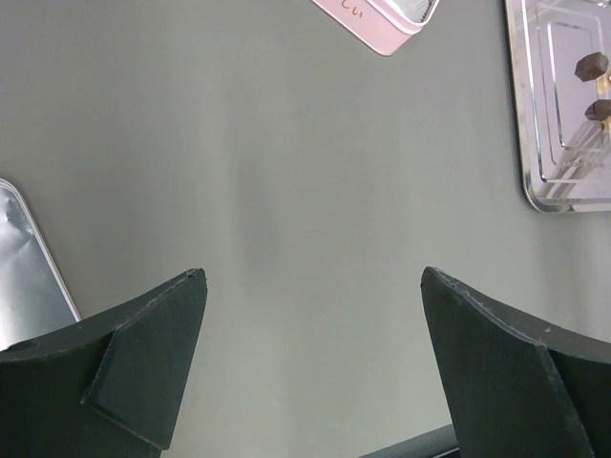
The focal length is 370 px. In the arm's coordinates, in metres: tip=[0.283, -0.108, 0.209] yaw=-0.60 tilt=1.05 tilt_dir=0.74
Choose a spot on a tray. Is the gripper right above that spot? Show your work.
Tray: at (535, 181)
Going straight down, the gripper lands at: (236, 279)
Gap right in the image: about 0.370 m
Gap up in the image: about 0.120 m
Image right, in the arm's axes = (cos(yaw), sin(yaw)) = (cos(-0.60), sin(-0.60)) = (0.825, -0.565)
Image up, in the arm's axes = (-sin(yaw), cos(yaw)) = (0.565, 0.825)
Move = gap right * image right + gap up * image up = 0.370 * (0.825, -0.565) + 0.120 * (0.565, 0.825) = (0.373, -0.110) m
Goal = tip + move = (0.283, -0.108) + (0.373, -0.110) = (0.656, -0.218) m
Distance to move = sqrt(0.373^2 + (-0.110)^2) = 0.389 m
Lined up (within 0.02 m)? 0.389 >= 0.02, so no
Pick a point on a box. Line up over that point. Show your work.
Box: at (382, 19)
Going straight down, the gripper lands at: (236, 279)
Gap right in the image: about 0.127 m
Gap up in the image: about 0.248 m
Image right, in the arm's axes = (cos(yaw), sin(yaw)) = (cos(-0.60), sin(-0.60)) = (0.825, -0.565)
Image up, in the arm's axes = (-sin(yaw), cos(yaw)) = (0.565, 0.825)
Move = gap right * image right + gap up * image up = 0.127 * (0.825, -0.565) + 0.248 * (0.565, 0.825) = (0.245, 0.133) m
Goal = tip + move = (0.283, -0.108) + (0.245, 0.133) = (0.528, 0.025) m
Distance to move = sqrt(0.245^2 + 0.133^2) = 0.279 m
Already lined up (within 0.02 m)? 0.279 >= 0.02, so no
